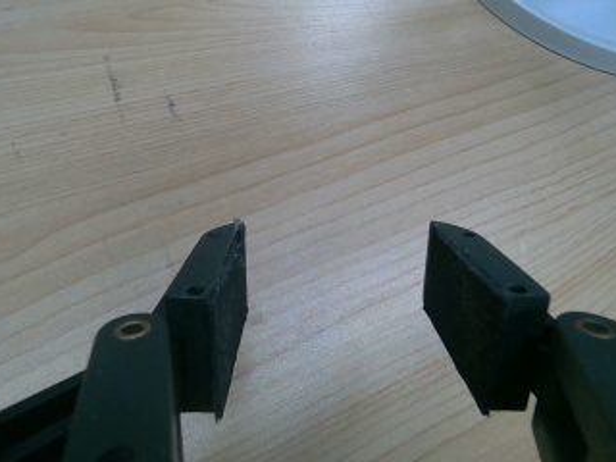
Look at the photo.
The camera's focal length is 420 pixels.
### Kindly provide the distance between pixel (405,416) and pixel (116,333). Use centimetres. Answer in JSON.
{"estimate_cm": 10.2}

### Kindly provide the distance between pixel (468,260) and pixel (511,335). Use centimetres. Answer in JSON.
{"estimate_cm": 1.7}

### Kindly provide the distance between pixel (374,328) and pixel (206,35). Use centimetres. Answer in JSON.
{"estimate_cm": 16.1}

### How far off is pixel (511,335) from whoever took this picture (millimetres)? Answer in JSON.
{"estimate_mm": 72}

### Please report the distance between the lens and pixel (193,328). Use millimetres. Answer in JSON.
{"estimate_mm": 72}

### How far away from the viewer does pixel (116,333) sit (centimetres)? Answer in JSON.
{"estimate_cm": 6.6}

